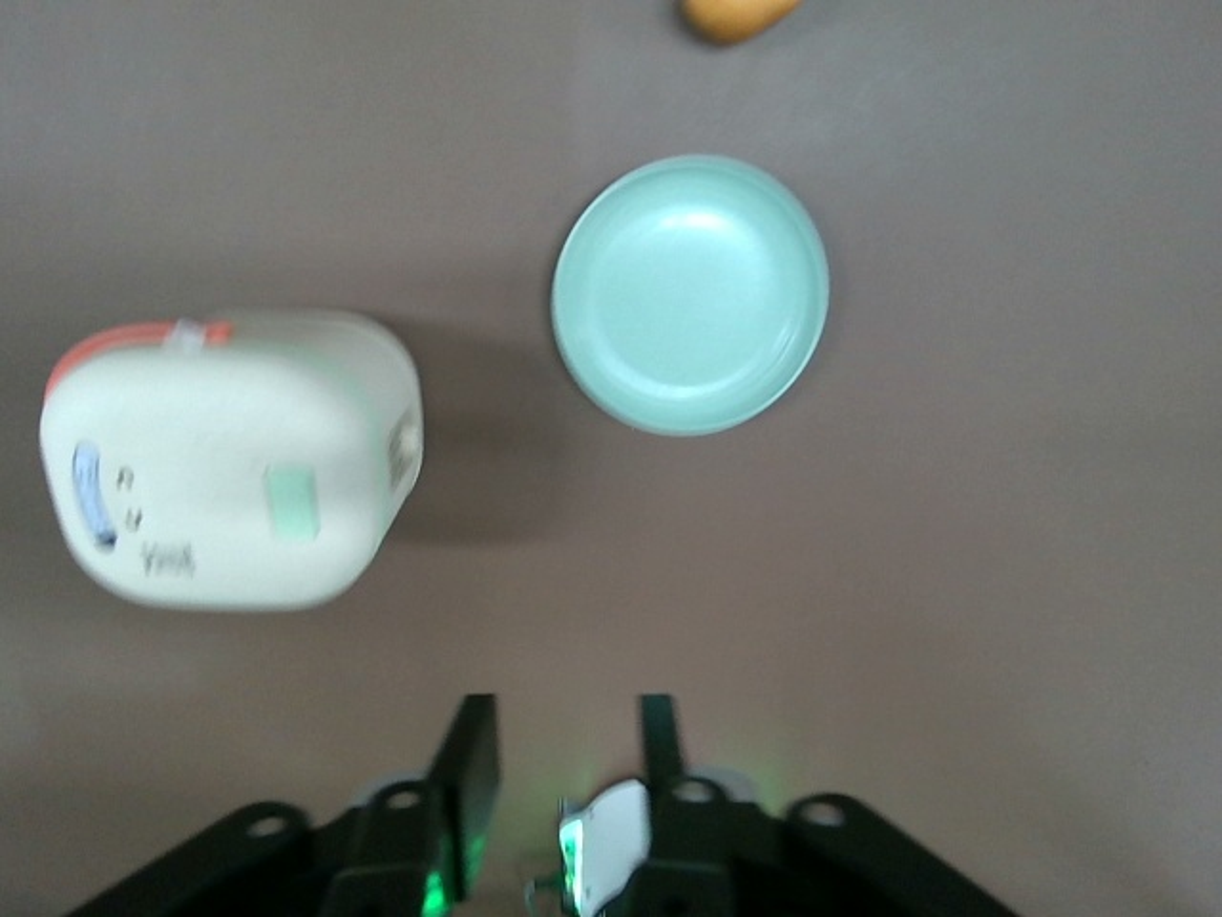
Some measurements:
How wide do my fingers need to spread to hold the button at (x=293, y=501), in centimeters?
2.8cm
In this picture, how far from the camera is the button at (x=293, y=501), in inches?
16.6in
